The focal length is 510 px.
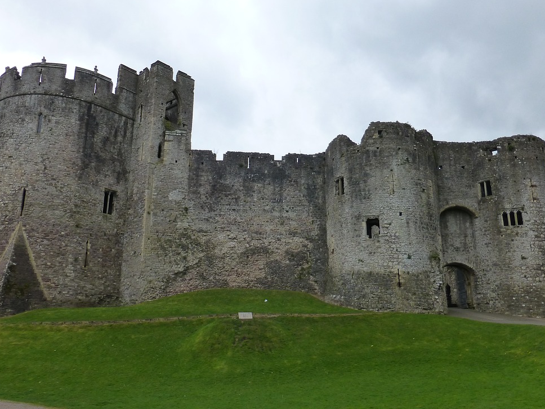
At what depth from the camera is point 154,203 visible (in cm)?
3437

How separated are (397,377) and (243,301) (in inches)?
552

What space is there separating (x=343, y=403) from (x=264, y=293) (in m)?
17.5

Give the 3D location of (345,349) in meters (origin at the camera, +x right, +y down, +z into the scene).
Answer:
(3.31, 6.55, 23.29)

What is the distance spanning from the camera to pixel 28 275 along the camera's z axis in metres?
29.8

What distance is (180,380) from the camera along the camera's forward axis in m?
19.8

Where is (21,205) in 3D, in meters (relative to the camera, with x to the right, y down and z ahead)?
(-15.61, 0.05, 31.18)

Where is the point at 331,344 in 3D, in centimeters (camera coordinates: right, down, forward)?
(273, 646, 2379)

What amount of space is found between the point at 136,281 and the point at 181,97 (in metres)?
14.1

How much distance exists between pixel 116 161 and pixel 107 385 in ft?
64.0

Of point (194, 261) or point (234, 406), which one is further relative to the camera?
point (194, 261)

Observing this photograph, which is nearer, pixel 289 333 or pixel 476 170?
pixel 289 333

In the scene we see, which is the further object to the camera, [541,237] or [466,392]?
[541,237]

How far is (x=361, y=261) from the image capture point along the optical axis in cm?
3165

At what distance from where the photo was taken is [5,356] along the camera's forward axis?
21729mm

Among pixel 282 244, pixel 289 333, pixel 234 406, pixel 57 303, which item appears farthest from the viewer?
pixel 282 244

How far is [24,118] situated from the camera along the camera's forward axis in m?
32.9

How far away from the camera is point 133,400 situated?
1738 cm

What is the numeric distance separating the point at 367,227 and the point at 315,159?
7.78m

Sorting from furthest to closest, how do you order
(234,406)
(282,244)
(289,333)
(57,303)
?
(282,244)
(57,303)
(289,333)
(234,406)

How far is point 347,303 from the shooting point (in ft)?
104

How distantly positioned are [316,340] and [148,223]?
595 inches

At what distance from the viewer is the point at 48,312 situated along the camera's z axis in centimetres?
2759
